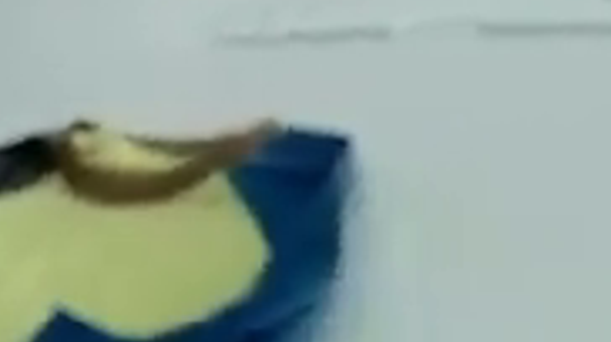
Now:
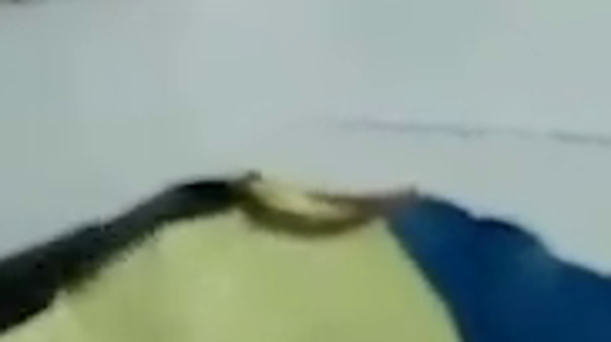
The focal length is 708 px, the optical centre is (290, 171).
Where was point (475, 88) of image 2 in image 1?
out of view
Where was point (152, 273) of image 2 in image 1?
out of view
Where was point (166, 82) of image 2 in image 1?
[33, 22]
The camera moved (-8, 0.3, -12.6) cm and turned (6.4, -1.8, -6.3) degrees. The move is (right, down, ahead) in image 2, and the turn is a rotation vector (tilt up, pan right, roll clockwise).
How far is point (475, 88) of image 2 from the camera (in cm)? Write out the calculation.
Same point in image 1: out of view, so can't triangulate
Depth ≈ 63.2 cm
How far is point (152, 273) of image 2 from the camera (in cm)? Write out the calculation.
Same point in image 1: out of view, so can't triangulate
Depth ≈ 46.2 cm
